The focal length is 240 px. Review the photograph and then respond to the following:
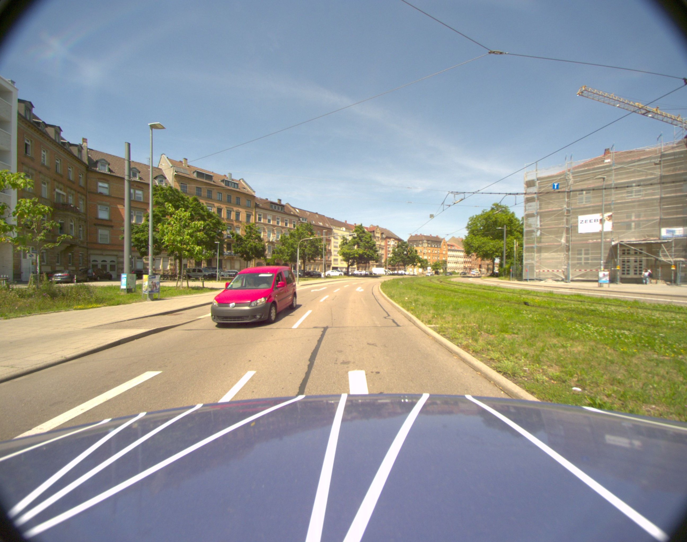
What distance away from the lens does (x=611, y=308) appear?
9.65m

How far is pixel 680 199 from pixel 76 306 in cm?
4562

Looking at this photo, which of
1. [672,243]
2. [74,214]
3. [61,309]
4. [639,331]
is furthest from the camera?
[74,214]

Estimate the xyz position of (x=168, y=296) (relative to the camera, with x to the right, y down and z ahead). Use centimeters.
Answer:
(-1062, 136, 1457)

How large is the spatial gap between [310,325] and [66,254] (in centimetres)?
4035

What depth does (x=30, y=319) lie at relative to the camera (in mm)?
7463

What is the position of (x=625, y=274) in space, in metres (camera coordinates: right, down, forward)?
(29.84, 0.12, 25.62)

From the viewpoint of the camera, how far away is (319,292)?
18.9 meters

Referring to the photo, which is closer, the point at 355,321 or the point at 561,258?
the point at 355,321

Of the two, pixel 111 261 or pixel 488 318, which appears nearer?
pixel 488 318

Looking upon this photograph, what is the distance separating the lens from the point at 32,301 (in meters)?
8.75

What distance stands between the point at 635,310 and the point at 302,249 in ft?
131

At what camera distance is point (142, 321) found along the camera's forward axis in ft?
27.1

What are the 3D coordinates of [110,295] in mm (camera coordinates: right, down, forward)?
(-13625, 1287, 14045)

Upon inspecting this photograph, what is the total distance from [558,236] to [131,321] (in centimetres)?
3900

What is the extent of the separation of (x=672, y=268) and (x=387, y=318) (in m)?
33.9

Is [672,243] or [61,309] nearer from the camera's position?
[61,309]

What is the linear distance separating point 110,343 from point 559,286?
28.8 metres

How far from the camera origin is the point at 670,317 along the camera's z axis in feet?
26.1

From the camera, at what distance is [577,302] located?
1172 centimetres

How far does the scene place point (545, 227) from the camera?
93.0ft

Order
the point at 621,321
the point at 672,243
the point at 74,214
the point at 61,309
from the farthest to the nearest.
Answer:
the point at 74,214
the point at 672,243
the point at 61,309
the point at 621,321

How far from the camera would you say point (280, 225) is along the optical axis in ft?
200
